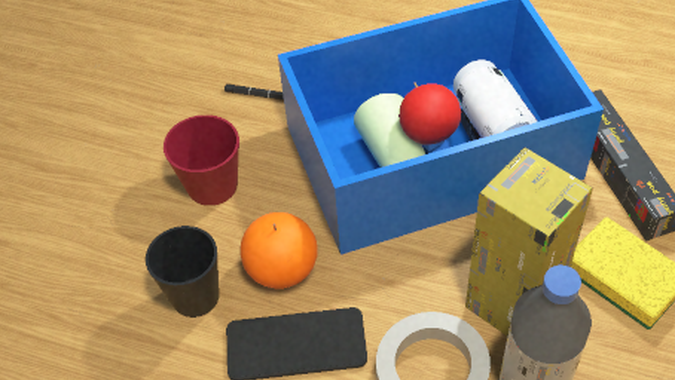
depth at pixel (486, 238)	33.4in
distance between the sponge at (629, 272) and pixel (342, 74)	15.5in
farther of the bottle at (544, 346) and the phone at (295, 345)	The phone
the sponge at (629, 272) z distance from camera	37.4in
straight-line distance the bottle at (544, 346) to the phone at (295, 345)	10.9in
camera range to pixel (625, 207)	40.6in
